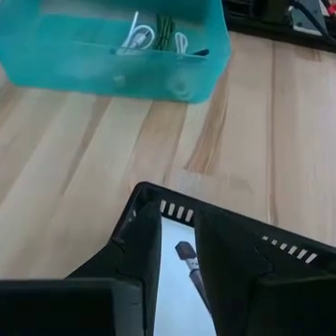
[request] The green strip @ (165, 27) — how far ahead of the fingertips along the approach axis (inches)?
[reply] 14.6 inches
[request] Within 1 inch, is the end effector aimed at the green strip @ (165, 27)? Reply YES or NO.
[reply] NO
